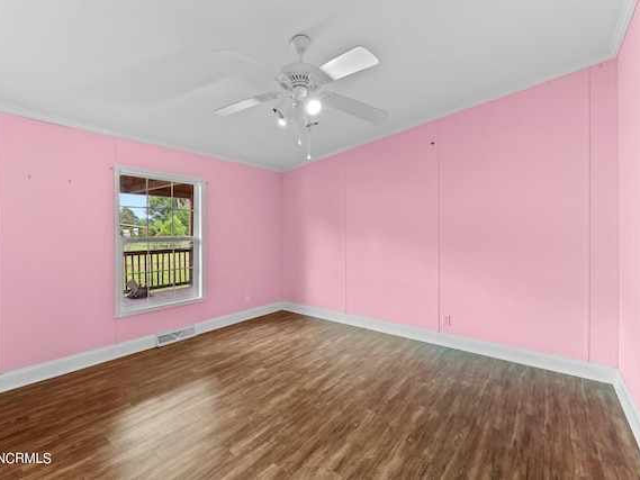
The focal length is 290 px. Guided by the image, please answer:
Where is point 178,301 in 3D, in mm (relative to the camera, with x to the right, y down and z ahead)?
(-1934, 841, 3833)

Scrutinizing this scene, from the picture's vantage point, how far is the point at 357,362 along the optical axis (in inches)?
127

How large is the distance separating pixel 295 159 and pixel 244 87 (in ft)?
7.44

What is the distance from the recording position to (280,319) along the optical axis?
15.7ft

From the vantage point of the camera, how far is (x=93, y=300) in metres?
3.09

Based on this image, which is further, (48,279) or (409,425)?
(48,279)

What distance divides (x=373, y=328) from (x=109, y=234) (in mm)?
3667

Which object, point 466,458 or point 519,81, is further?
point 519,81

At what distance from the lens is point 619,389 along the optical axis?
2.61 metres

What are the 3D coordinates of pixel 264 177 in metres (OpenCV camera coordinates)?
(-1.00, -1.13, 5.12)

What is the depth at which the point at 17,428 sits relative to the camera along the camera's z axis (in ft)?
6.64

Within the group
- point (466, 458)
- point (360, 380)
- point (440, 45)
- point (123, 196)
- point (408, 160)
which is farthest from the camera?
point (408, 160)

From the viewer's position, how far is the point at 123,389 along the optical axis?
2.57 m

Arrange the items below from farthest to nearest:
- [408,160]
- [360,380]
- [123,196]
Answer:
[408,160] > [123,196] > [360,380]

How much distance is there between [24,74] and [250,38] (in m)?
1.81

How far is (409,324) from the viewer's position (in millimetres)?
3986

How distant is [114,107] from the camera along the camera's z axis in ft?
9.00

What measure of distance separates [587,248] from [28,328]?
5500mm

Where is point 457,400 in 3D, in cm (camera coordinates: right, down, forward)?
(117, 138, 251)

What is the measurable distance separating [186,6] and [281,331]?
3.74 metres

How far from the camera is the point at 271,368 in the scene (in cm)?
306

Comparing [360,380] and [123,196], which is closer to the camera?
[360,380]

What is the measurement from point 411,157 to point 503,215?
52.8 inches
